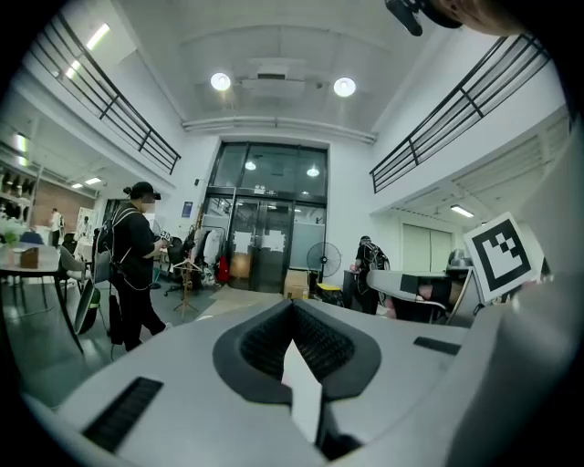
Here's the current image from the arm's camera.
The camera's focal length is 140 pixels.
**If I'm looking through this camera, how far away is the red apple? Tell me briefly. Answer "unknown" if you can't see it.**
unknown

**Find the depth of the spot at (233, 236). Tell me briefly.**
It's 3.80 metres away.

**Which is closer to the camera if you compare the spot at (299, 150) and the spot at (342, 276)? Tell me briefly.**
The spot at (342, 276) is nearer the lens.

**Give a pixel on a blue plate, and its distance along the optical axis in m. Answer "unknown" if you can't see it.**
unknown

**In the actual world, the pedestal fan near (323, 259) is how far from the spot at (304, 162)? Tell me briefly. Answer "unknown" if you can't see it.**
Roughly 3.20 metres in a straight line.

